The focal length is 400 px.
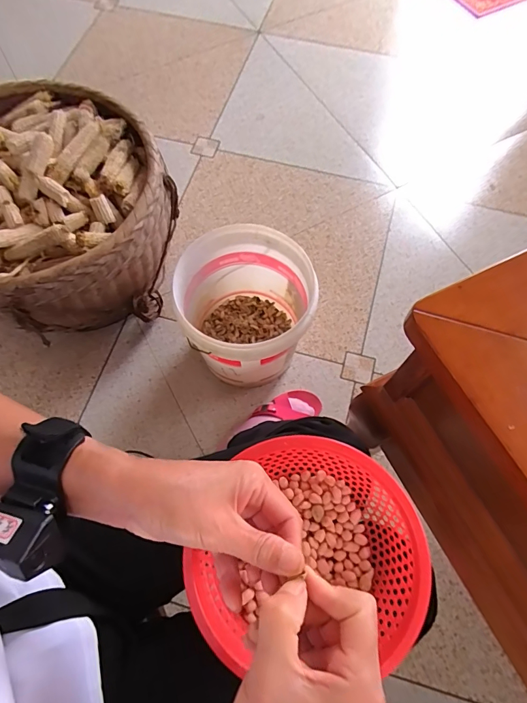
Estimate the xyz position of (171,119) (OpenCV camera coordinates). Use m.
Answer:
(-0.274, -0.682, 1.235)

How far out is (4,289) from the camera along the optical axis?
2.258ft

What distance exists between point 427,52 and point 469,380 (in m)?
1.72

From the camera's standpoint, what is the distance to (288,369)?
929mm

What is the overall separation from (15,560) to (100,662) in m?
0.17

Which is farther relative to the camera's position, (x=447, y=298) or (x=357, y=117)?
(x=357, y=117)

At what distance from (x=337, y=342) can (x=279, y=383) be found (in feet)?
0.59

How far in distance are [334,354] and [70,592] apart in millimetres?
730

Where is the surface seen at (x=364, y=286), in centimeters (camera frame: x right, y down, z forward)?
(25.6, -16.1, 103.0)

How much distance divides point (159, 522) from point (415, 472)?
1.370 ft

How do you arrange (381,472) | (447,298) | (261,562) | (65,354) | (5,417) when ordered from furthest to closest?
(65,354) → (447,298) → (381,472) → (5,417) → (261,562)

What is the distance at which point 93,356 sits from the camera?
945 mm

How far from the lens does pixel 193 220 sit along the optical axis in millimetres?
1110

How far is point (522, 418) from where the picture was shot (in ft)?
1.05

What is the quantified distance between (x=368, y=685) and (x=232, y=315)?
79.8 centimetres

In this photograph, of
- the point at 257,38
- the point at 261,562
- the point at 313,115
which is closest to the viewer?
the point at 261,562

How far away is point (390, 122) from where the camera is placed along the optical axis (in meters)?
1.34

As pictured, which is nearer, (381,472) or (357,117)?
(381,472)

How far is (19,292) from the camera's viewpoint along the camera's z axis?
70.0cm

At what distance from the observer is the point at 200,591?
0.30m

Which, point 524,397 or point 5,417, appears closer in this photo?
point 5,417

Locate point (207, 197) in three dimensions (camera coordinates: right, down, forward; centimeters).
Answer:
(-15.7, -42.8, 115.7)

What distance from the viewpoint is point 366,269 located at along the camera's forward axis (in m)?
1.05
